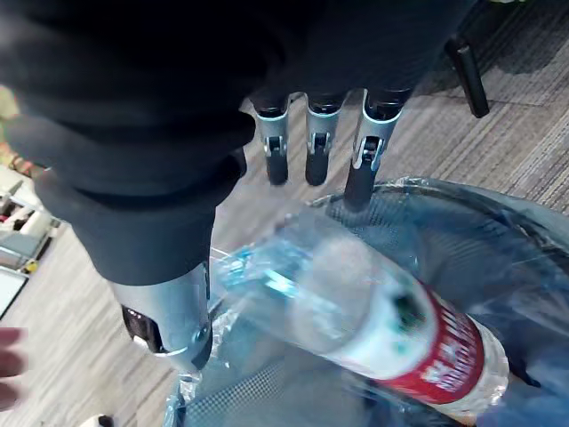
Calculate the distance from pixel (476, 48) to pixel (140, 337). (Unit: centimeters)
Best guess: 69.1 cm.
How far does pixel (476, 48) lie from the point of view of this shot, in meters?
Maybe 0.499 m.
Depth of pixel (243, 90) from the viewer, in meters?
0.054 m or so.
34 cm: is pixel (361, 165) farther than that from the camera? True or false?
false
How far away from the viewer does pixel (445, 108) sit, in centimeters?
It's roughly 47.3 cm from the lens.
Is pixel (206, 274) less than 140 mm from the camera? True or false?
true
